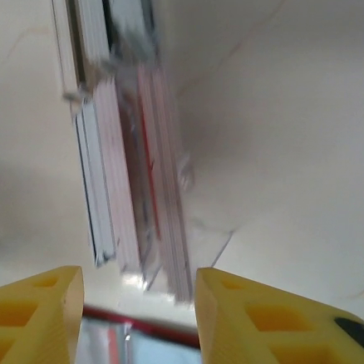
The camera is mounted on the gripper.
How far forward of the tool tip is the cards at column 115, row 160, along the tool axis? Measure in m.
0.064 metres forward.
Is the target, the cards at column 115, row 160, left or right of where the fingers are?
Left for the cards at column 115, row 160.
